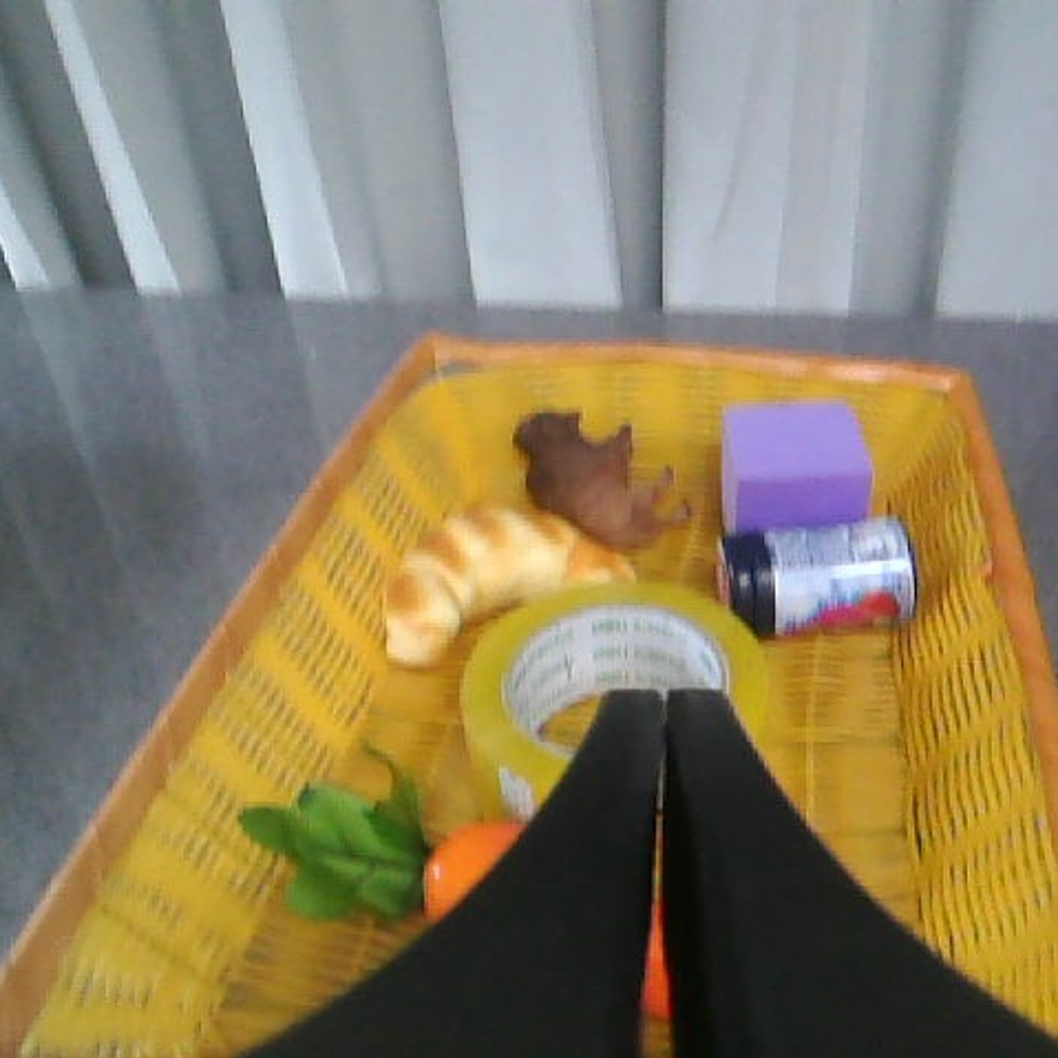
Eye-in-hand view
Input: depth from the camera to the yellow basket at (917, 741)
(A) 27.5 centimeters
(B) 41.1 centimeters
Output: B
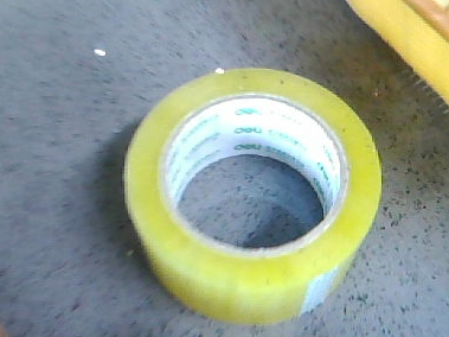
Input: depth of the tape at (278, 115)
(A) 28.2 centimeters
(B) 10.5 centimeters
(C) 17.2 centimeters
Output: A
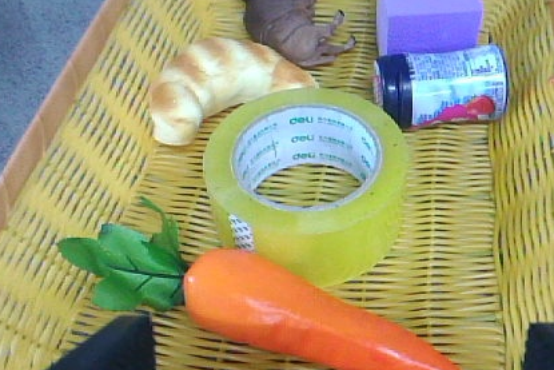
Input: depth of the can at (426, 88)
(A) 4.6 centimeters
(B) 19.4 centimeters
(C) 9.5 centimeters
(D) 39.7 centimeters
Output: D
